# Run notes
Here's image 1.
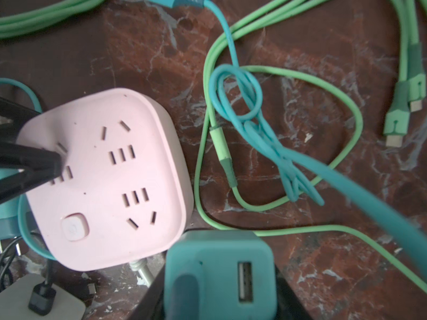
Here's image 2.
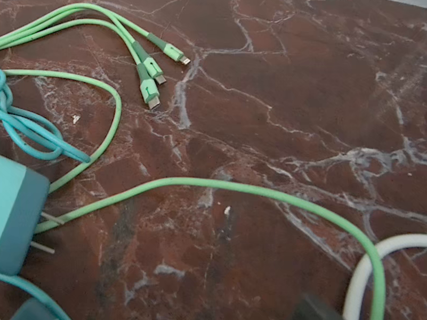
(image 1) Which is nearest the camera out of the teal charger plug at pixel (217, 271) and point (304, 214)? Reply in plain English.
Going with the teal charger plug at pixel (217, 271).
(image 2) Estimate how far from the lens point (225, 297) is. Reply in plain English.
The depth is 19.1 cm.
